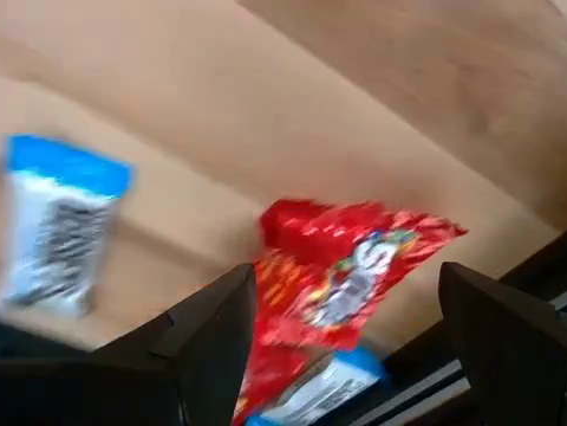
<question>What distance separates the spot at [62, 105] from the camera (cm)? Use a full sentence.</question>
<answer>The camera sees the spot at [62, 105] at a depth of 11.8cm.</answer>
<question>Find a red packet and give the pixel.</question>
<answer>[338, 278]</answer>
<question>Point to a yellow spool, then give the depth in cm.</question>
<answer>I can't find the yellow spool in this picture.</answer>
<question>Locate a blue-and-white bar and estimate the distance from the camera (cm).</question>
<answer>[56, 225], 13.7cm</answer>
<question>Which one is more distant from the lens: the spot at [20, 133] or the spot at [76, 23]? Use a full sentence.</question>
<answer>Depth comparison of the spot at [20, 133] and the spot at [76, 23]: the farther is the spot at [20, 133].</answer>
